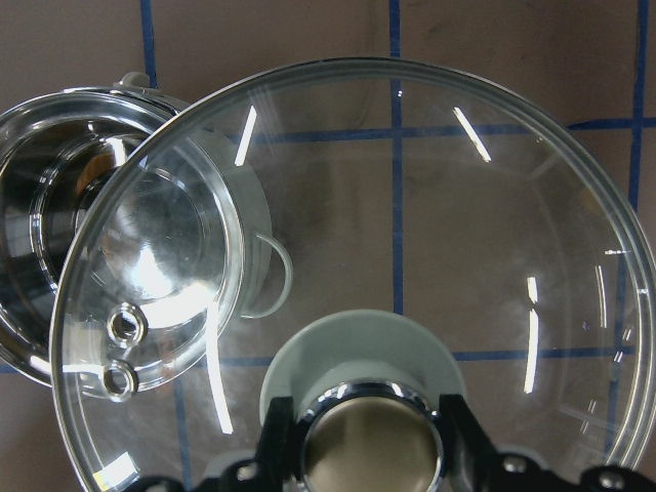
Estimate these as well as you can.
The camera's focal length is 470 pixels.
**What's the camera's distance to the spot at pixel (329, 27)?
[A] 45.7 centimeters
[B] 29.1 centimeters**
A

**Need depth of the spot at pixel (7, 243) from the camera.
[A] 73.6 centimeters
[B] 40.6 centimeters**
B

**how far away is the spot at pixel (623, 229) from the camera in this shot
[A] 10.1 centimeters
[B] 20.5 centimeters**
B

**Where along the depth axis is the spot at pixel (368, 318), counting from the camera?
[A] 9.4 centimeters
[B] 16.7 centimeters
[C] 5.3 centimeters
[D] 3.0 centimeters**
B

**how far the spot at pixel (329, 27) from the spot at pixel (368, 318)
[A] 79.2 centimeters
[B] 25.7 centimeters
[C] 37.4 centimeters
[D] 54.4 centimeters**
C

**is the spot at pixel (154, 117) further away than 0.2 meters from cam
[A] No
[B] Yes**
B

